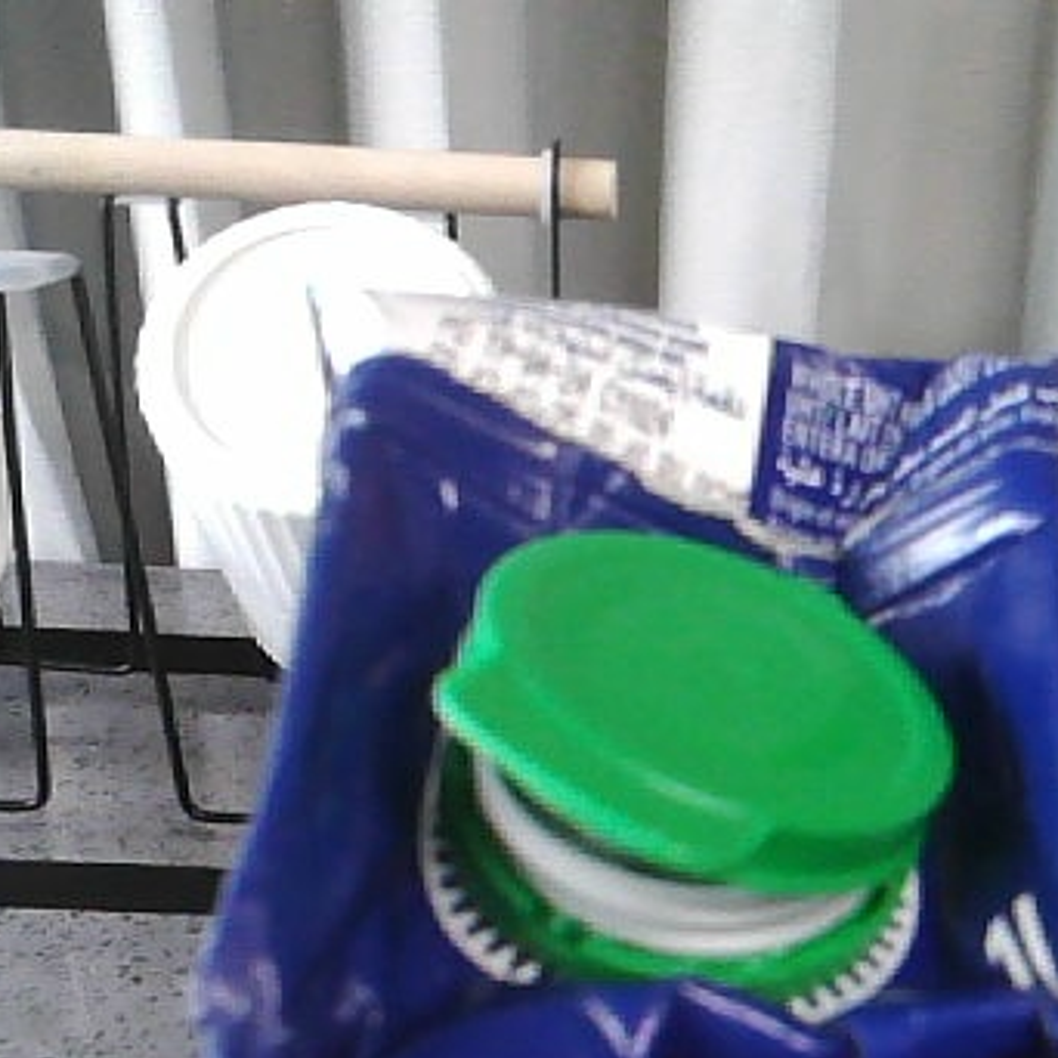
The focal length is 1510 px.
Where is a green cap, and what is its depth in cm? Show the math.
Pixel: (675, 694)
Endpoints: (475, 619), (932, 809)
Apparent size = sqrt((932 - 475)^2 + (809 - 619)^2) = 495 px
Physical size ≈ 2.5 cm
Depth = focal length * physical size / apparent size = 1510 * 2.5 / 495 = 7.6 cm
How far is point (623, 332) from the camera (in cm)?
9.9
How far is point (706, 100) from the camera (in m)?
0.49
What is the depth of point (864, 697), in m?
0.08
